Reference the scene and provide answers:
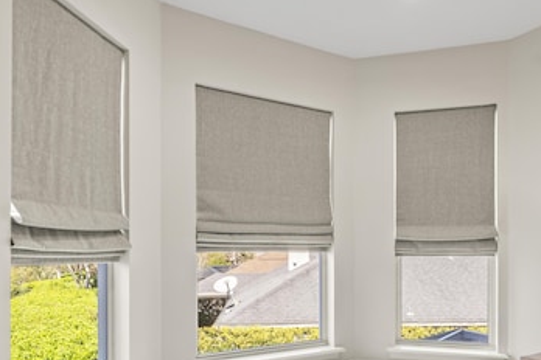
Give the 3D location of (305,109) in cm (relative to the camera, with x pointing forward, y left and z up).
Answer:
(304, -24, 45)

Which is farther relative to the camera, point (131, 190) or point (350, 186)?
point (350, 186)

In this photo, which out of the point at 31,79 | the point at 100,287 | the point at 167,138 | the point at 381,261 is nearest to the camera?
the point at 31,79

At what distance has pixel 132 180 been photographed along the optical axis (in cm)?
224

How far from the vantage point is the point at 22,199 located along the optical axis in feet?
5.20

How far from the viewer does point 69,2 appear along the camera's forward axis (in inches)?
75.2

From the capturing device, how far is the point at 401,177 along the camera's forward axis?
3.11 meters

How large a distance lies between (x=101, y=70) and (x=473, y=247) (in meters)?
2.45

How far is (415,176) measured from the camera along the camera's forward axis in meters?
3.09

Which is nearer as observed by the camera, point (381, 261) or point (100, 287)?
point (100, 287)

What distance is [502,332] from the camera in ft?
9.09

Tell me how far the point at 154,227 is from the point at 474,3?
215 centimetres

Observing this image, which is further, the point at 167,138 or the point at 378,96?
the point at 378,96

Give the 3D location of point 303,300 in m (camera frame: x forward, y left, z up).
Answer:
(2.92, -0.23, -0.82)

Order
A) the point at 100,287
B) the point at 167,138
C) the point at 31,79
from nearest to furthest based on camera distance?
the point at 31,79, the point at 100,287, the point at 167,138

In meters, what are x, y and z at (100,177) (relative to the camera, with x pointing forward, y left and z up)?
(2.04, 0.76, 0.00)

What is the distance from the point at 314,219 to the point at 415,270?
82 centimetres

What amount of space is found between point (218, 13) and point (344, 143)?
116 cm

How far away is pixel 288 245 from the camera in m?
2.82

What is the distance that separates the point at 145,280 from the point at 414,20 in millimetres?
2152

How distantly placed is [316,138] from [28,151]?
72.6 inches

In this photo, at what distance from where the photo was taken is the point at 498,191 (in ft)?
9.61

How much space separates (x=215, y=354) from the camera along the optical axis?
8.37 ft
